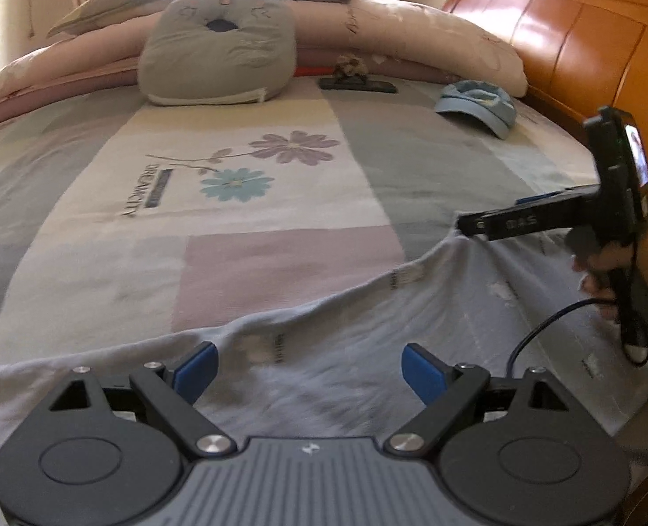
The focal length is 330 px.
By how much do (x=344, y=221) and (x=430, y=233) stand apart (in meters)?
0.077

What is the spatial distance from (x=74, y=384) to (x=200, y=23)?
27.22 inches

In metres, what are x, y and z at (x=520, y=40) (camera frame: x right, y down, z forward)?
(0.716, -0.804, 0.818)

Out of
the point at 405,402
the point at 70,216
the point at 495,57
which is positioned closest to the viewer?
the point at 405,402

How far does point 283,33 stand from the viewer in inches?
20.06

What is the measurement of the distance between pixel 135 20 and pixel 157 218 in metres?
0.708

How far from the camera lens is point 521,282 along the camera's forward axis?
9.40 inches

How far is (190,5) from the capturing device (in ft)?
1.578

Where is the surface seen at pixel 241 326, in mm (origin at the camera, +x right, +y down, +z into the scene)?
(-47, 37, 184)

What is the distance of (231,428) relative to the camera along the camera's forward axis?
0.480ft

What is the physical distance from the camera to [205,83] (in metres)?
0.470

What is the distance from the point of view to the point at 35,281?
0.643 ft

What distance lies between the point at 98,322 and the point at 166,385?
150 mm

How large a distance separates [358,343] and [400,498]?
0.143 meters

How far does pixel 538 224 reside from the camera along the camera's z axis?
20.8cm

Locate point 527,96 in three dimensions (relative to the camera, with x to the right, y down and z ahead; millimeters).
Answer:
(690, -564, 850)

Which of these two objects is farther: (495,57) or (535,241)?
(495,57)

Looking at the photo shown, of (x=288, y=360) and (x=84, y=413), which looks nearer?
(x=84, y=413)

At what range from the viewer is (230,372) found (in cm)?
16.8

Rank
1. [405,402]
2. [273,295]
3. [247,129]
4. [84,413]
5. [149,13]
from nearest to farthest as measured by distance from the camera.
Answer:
[84,413]
[405,402]
[273,295]
[247,129]
[149,13]

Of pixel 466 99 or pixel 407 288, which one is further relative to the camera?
pixel 466 99

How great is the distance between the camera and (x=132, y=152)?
35.7 cm

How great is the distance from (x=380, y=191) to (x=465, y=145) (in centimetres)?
23.0
